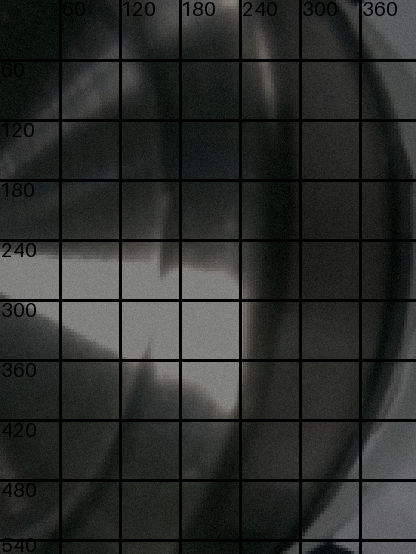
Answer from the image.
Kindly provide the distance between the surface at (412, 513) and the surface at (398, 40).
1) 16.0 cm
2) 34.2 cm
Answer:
1)
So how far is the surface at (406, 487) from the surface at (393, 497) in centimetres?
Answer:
0.6 cm
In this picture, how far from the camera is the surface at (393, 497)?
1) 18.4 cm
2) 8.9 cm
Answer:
1)
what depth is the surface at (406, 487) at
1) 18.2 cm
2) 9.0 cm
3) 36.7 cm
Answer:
1)
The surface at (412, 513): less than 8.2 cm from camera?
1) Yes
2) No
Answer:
2)
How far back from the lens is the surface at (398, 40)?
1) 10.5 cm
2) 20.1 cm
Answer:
2)
